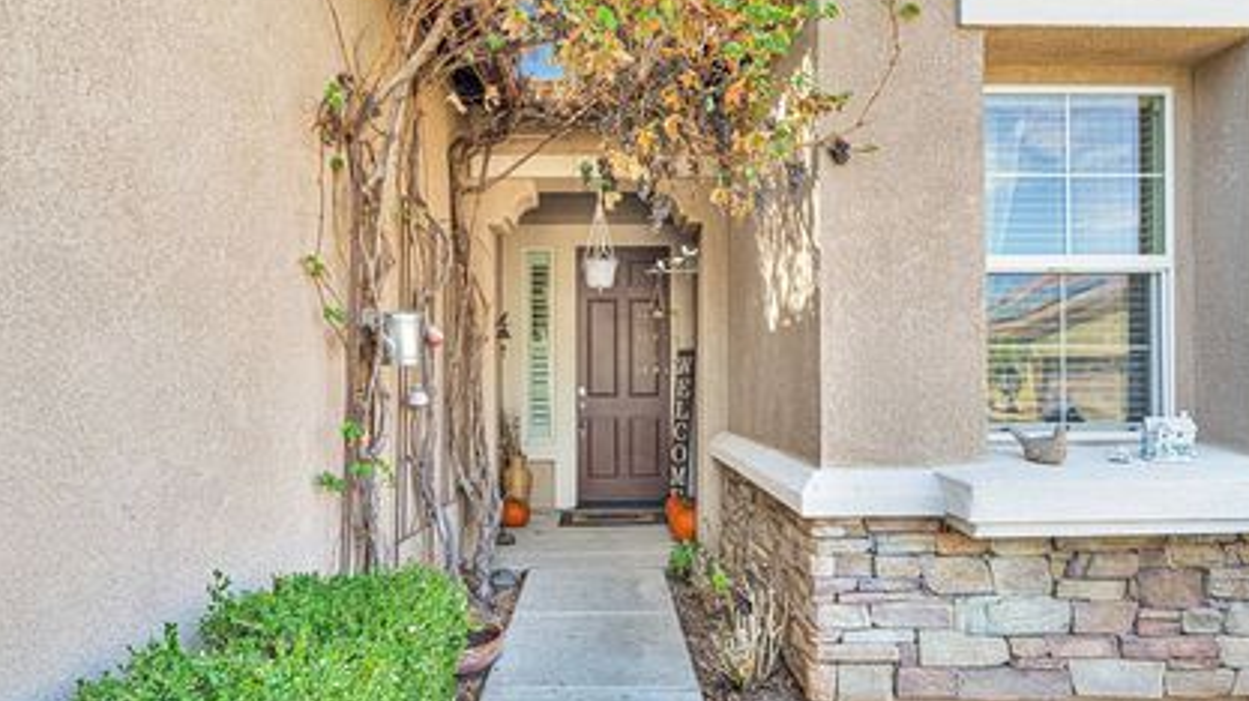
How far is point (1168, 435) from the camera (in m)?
3.668
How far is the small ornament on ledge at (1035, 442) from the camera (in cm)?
359.4
